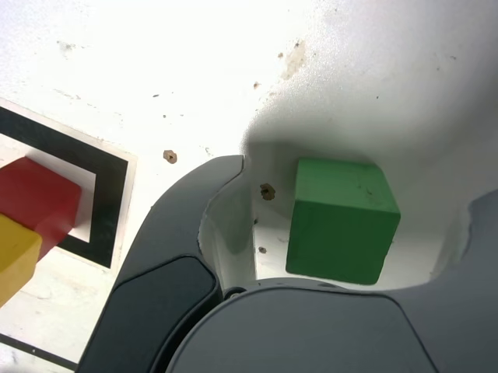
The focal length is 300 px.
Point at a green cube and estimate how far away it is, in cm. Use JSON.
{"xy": [342, 221], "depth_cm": 11.6}
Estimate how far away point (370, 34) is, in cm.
11.8
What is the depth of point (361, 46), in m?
0.121
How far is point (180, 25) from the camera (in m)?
0.130
